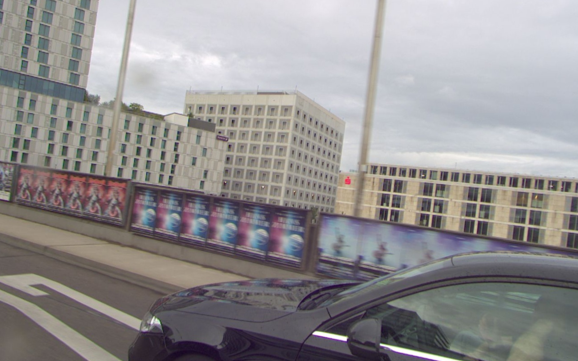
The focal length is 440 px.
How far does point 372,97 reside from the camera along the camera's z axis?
6891 millimetres

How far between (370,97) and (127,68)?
5.77 m

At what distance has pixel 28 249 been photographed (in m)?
7.51

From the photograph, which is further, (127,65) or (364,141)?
(127,65)

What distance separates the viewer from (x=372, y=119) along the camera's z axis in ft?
23.0

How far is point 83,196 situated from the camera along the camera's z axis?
30.1ft

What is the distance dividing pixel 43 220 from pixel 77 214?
4.12 feet

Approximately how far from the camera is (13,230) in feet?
28.4

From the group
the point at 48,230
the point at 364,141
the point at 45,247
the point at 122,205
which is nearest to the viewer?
the point at 364,141

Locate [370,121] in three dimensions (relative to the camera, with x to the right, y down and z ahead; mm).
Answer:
(1242, -874, 6873)

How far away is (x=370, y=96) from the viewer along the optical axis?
6911 millimetres

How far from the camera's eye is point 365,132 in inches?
270

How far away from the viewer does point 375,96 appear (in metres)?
7.05

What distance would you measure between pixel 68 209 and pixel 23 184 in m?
1.88

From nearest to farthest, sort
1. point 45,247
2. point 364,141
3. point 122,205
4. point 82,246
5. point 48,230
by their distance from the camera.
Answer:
point 364,141 < point 45,247 < point 82,246 < point 122,205 < point 48,230

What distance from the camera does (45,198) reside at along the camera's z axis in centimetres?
973

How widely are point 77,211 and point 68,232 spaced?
0.48 metres

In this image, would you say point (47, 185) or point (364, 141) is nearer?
point (364, 141)

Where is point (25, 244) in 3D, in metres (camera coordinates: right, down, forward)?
(-4.64, 1.07, 7.61)

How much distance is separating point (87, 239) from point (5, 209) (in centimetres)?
344

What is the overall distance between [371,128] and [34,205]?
780 centimetres

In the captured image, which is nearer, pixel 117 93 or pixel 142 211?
pixel 142 211

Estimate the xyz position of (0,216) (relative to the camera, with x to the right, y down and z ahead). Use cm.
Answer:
(-688, 83, 1033)
